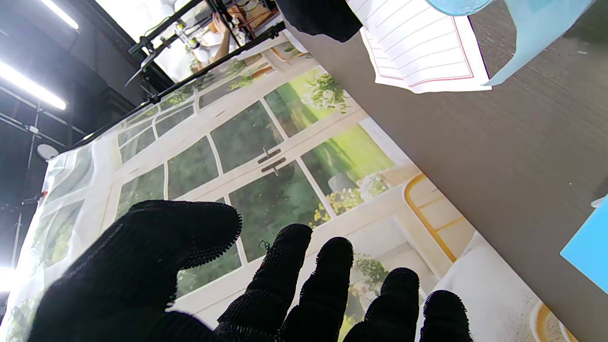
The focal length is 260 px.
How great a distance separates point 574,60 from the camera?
175 millimetres

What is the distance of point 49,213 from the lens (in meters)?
0.909

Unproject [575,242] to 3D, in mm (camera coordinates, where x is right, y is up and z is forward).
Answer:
(207, -45, 189)

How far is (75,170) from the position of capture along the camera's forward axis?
1007mm

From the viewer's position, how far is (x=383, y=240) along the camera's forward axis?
1.629 ft

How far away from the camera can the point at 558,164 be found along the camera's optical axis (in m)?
0.234

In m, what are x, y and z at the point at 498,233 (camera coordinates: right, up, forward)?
(0.319, -0.082, 0.409)

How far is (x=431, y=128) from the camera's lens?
42.3 centimetres

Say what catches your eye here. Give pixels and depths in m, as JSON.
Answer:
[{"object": "document", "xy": [417, 47], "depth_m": 0.311}]

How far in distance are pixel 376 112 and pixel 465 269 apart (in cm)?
37.3

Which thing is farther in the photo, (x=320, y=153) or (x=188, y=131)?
(x=188, y=131)

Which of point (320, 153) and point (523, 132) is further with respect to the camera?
point (320, 153)

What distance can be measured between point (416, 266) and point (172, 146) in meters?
0.805

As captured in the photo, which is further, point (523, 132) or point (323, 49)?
point (323, 49)

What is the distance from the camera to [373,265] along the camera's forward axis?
476 mm

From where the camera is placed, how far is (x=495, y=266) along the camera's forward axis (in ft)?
1.433

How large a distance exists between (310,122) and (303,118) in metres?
0.027

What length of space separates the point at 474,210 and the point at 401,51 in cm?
29.2
